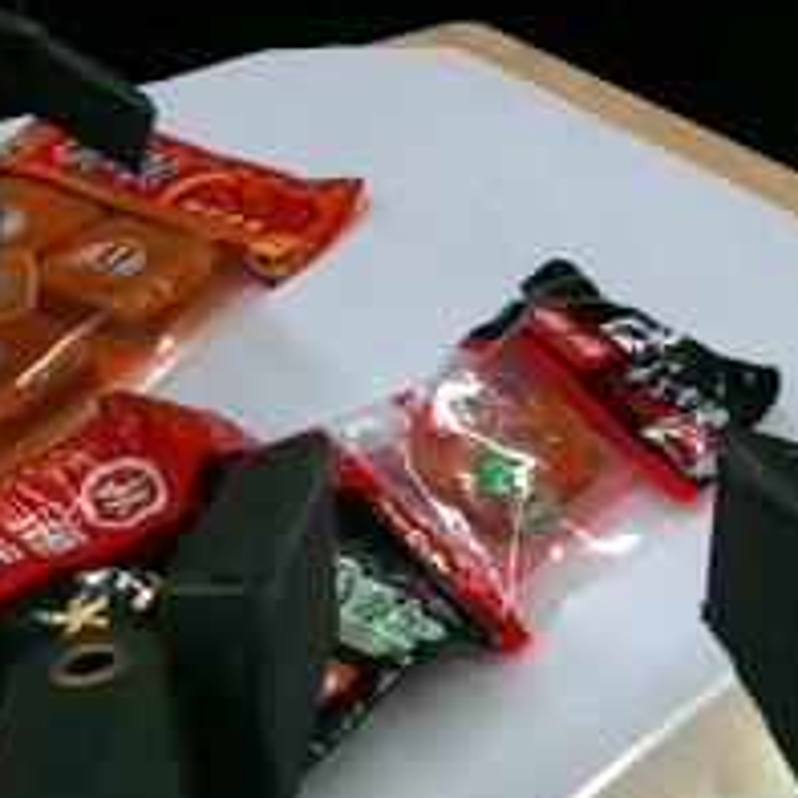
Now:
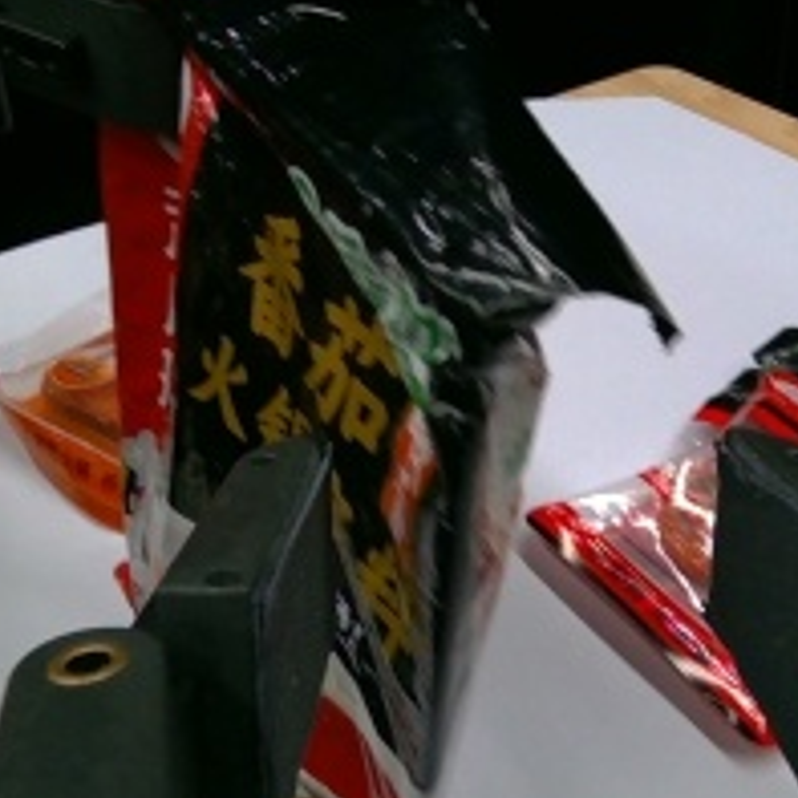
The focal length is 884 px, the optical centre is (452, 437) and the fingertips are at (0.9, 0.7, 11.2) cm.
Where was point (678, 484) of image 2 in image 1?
[434, 406]
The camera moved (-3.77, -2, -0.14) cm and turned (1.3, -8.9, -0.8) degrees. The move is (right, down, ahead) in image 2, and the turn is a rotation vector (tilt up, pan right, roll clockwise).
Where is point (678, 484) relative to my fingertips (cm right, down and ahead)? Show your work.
Same point in image 1: (434, 406)
Lens distortion: small
Without the rotation = (434, 406) rotated by (-1.3, 8.9, 0.8) degrees = (572, 427)
Disparity in x = 572 - 678 = -106 px
Pixels from centre = 572 - 452 = 120 px
Depth = (focal length × move right - pixels from centre × move ahead) / disparity = (884 × (-3.77) - 120 × (-0.14)) / (-106) = (-3332.68 - (-16.8)) / (-106) = -3315.88 / (-106) = 31.3 cm
Right of the camera = (x - centre x) × depth / focal length = (678 - 452) × 31.3 / 884 = 8.0 cm
Down from the camera = (y - centre y) × depth / focal length = (484 - 437) × 31.3 / 884 = 1.7 cm
Offset = (right, down, depth) - fingertips = (8.0, 1.7, 31.3) - (0.9, 0.7, 11.2) = (7.1, 1.0, 20.1) cm
If I closed now, would that point be between the fingertips? no
